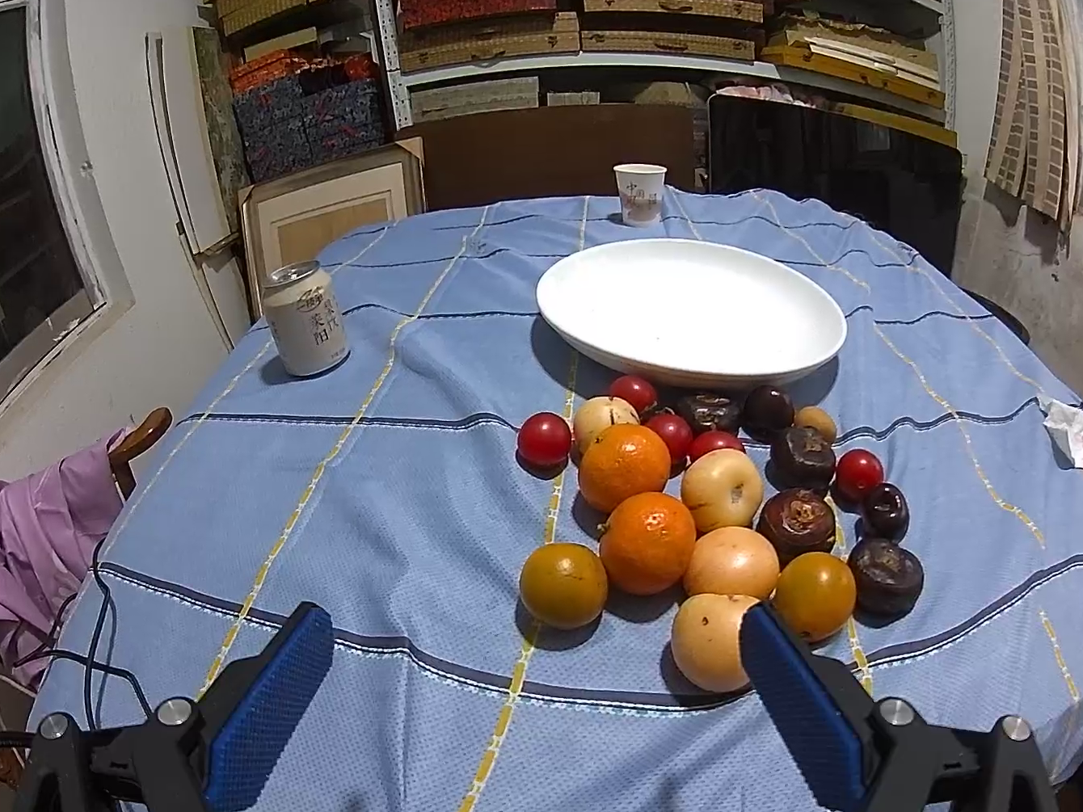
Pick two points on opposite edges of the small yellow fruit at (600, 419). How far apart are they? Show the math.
True size ≈ 3.5 cm
Endpoints: (574, 435), (628, 404)
Size in the image = √((628 - 574)² + (435 - 404)²) = 62 px
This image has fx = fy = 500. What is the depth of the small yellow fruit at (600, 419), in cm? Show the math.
Depth = focal length × true size / size in the image = 500 × 3.5 / 62 = 28.2 cm
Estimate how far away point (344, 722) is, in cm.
17.9
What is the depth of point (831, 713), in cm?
6.7
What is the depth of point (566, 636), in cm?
20.8
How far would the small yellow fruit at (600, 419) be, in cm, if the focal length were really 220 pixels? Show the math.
Depth = focal length × true size / size in the image = 220 × 3.5 / 62 = 12.4 cm
